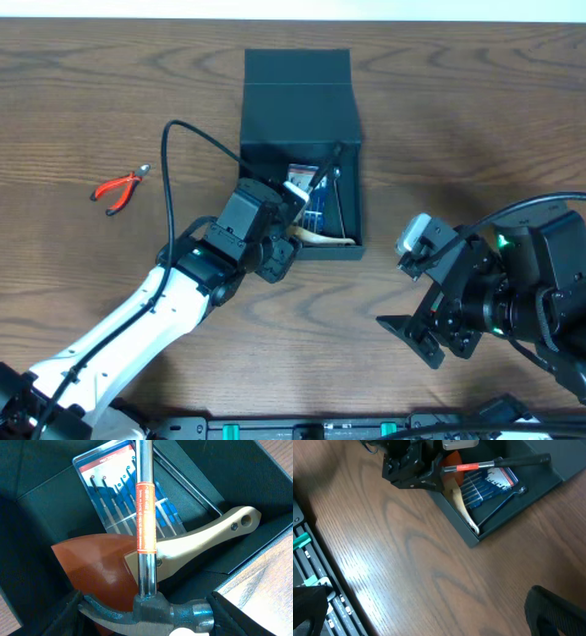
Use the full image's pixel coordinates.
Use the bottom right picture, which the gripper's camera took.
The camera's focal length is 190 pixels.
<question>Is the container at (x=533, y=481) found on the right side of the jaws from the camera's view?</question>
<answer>Yes.</answer>
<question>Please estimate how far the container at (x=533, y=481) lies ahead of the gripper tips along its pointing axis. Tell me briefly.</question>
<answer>The approach-axis offset between the TCP and the container at (x=533, y=481) is 307 millimeters.</answer>
